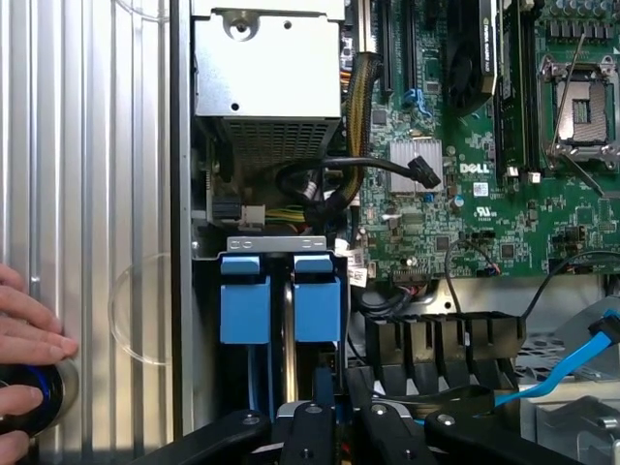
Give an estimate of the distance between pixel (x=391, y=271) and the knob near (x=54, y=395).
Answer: 28.1 centimetres
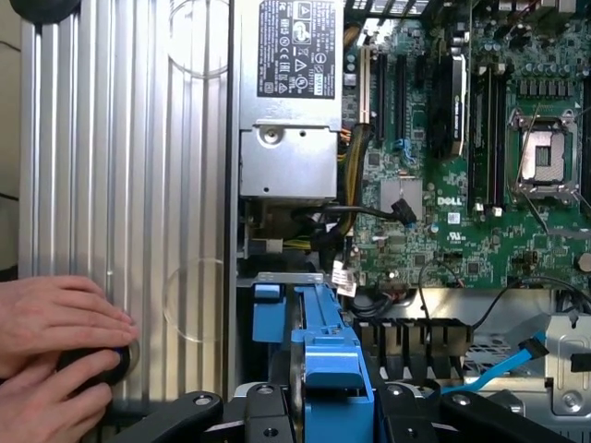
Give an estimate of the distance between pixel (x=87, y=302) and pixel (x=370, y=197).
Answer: 30.7 centimetres
